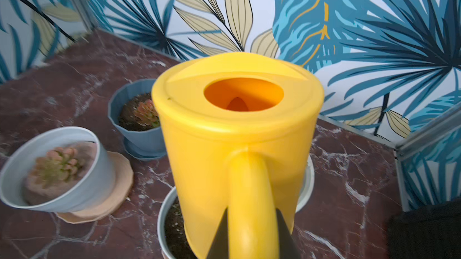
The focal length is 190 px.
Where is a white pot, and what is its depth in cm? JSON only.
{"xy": [90, 191], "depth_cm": 32.1}
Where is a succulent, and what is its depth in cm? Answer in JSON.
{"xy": [57, 167], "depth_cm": 30.7}
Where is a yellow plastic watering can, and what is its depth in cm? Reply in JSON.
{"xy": [232, 166], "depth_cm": 6.8}
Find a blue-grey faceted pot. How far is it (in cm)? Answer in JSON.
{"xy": [146, 146], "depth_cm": 40.3}
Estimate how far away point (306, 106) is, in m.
0.087
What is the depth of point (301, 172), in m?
0.099
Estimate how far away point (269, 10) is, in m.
0.482
